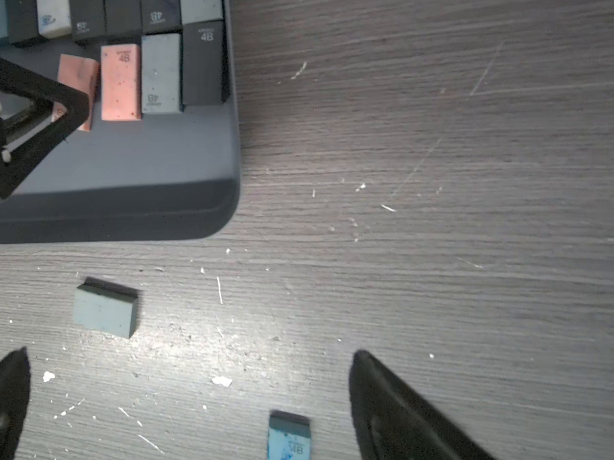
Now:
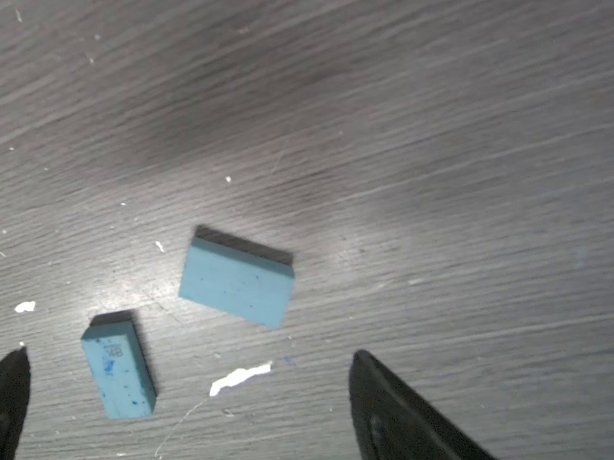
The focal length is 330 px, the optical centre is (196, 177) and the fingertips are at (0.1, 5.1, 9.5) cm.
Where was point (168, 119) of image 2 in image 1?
[399, 298]
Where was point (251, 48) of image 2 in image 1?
[480, 279]
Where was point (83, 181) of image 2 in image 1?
[314, 312]
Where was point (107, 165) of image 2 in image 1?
[338, 309]
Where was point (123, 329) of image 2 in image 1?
[305, 432]
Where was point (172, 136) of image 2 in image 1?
[398, 310]
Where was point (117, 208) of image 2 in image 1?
[332, 340]
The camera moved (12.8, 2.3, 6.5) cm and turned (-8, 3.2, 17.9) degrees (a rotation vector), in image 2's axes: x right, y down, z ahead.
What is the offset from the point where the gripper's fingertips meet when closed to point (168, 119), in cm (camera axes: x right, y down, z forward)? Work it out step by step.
In image 1: (399, 298)
Lens distortion: small
Without the rotation = (399, 298) rotated by (8, -3.2, -17.9) degrees = (388, 185)
Shift in x = 388 - 168 = 220 px
Pixels from centre = 388 - 196 = 192 px
Depth = (focal length × move right - pixels from centre × move ahead) / shift = (330 × 12.8 - 192 × 6.5) / 220 = (4224 - 1248) / 220 = 2976 / 220 = 13.5 cm
Right of the camera ≈ -1.2 cm
Down from the camera ≈ -2.2 cm
From the fingertips = (right, down, depth) - fingertips = (-1.2, -2.2, 13.5) - (0.1, 5.1, 9.5) = (-1.3, -7.3, 4.0) cm
Between the fingers? no
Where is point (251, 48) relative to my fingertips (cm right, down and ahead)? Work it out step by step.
In image 1: (480, 279)
Lens distortion: small
Without the rotation = (480, 279) rotated by (8, -3.2, -17.9) degrees = (455, 145)
Shift in x = 455 - 251 = 204 px
Pixels from centre = 455 - 196 = 259 px
Depth = (focal length × move right - pixels from centre × move ahead) / shift = (330 × 12.8 - 259 × 6.5) / 204 = (4224 - 1683.5) / 204 = 2540.5 / 204 = 12.5 cm
Right of the camera ≈ 2.1 cm
Down from the camera ≈ -4.6 cm
From the fingertips = (right, down, depth) - fingertips = (2.1, -4.6, 12.5) - (0.1, 5.1, 9.5) = (2.0, -9.7, 3.0) cm
Between the fingers? no
